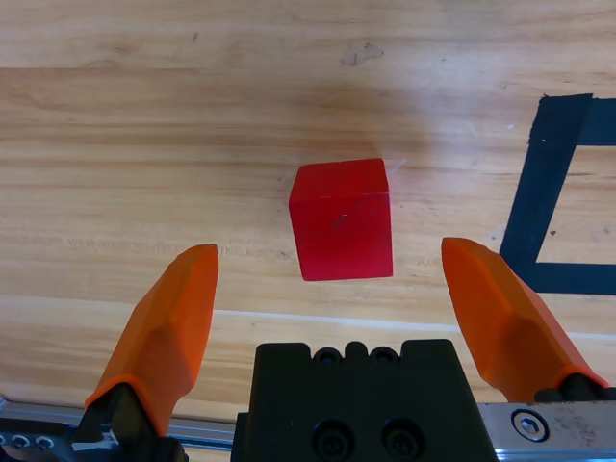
### For a 62 millimeters opening, is the red cube narrow enough? True or false?
True.

### The red cube — how long is it?
Best guess, 54 millimeters.

### Find the distance between the red cube and the camera.
Estimated at 147 millimeters.

